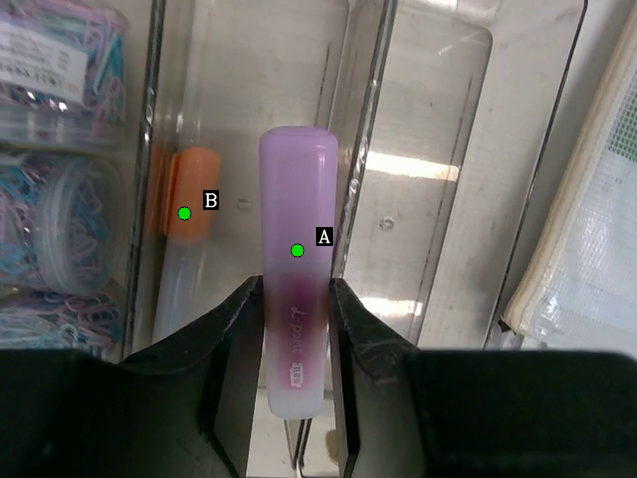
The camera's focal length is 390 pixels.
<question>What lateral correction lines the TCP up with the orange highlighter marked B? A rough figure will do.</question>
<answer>left 0.05 meters</answer>
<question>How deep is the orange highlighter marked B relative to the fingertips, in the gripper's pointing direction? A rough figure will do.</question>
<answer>0.04 meters</answer>
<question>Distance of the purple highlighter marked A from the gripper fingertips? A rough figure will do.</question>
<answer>0.03 meters</answer>
